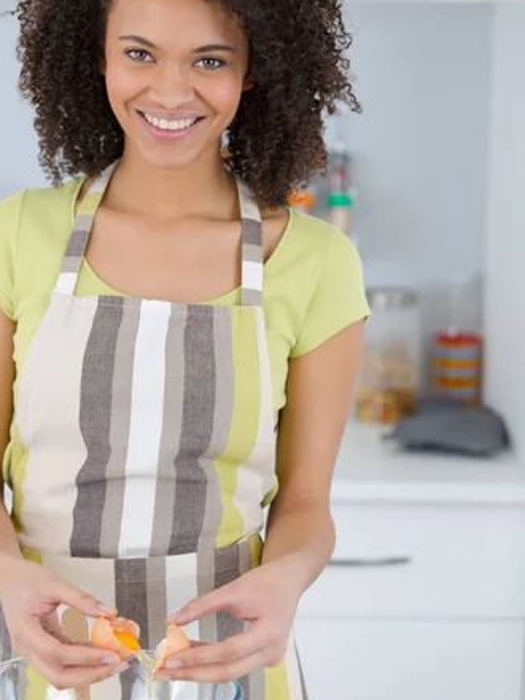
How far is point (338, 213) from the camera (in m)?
2.705
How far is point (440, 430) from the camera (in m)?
2.424
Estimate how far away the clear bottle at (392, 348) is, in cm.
268.0
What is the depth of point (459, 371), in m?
2.707
